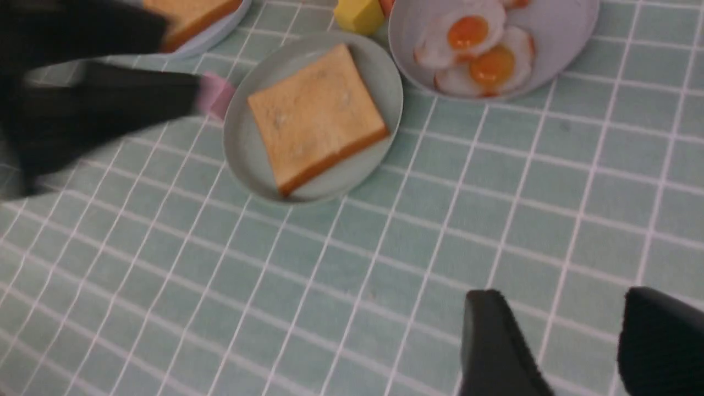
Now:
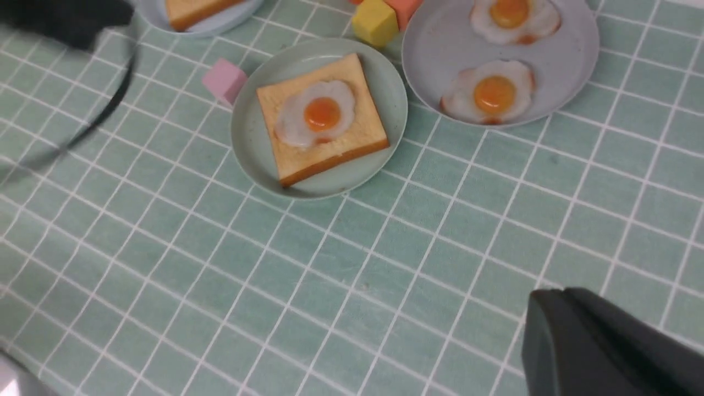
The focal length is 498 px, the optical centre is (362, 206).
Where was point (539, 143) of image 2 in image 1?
[546, 110]
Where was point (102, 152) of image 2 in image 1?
[99, 187]
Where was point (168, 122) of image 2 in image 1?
[161, 146]
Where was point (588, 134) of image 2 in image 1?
[600, 93]
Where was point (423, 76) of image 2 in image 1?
[412, 60]
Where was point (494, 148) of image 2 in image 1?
[498, 123]
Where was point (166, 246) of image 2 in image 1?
[165, 277]
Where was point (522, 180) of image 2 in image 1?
[533, 154]
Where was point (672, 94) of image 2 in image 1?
[689, 35]
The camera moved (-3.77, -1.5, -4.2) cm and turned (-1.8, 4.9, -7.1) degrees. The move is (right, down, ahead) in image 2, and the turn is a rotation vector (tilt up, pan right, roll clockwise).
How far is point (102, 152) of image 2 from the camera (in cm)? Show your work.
Same point in image 1: (99, 187)
Lens distortion: small
Corrected for the turn = (99, 187) rotated by (1.8, -4.9, 7.1) degrees = (47, 133)
Shift in x = 47 - 102 = -55 px
Pixels from centre = 47 - 362 = -315 px
Depth = (focal length × move right - pixels from centre × move ahead) / shift = (498 × (-3.77) - (-315) × (-4.2)) / (-55) = (-1877.46 - 1323) / (-55) = -3200.46 / (-55) = 58.2 cm
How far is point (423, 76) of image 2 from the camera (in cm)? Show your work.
Same point in image 1: (412, 60)
Lens distortion: small
Corrected for the turn = (412, 60) rotated by (1.8, -4.9, 7.1) degrees = (388, 49)
Shift in x = 388 - 423 = -35 px
Pixels from centre = 388 - 362 = 26 px
Depth = (focal length × move right - pixels from centre × move ahead) / shift = (498 × (-3.77) - 26 × (-4.2)) / (-35) = (-1877.46 - (-109.2)) / (-35) = -1768.26 / (-35) = 50.5 cm
